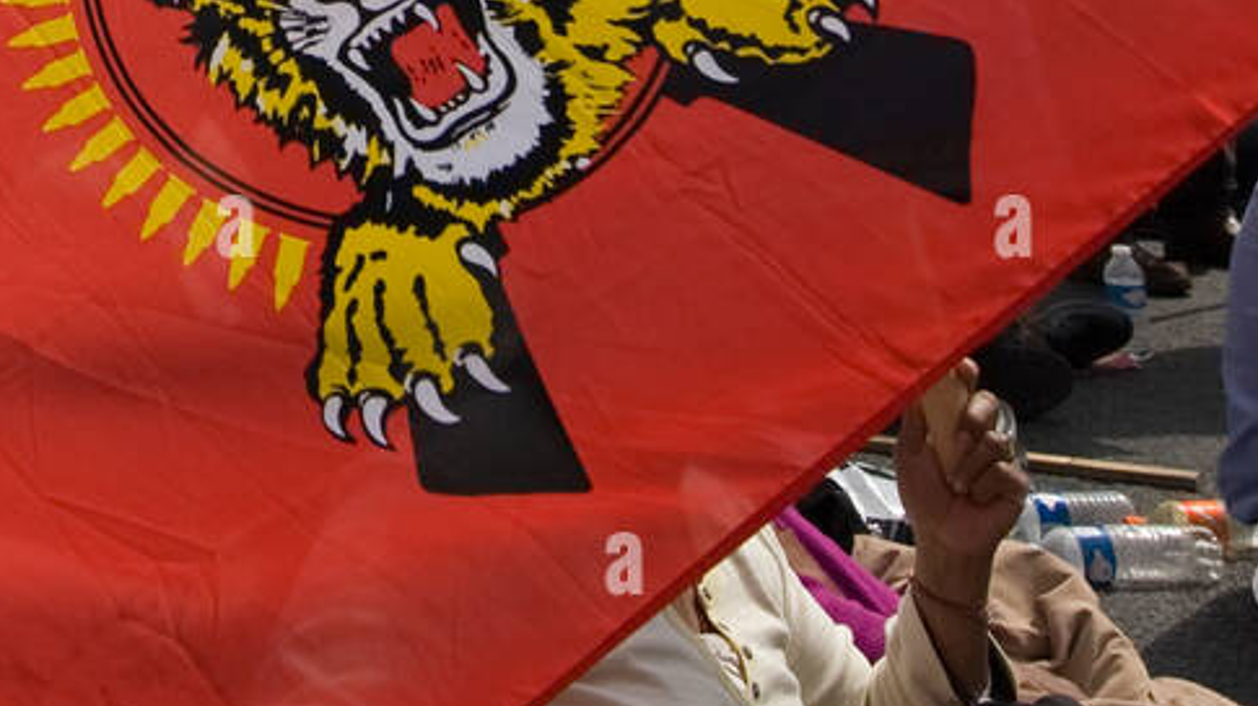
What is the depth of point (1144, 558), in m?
5.45
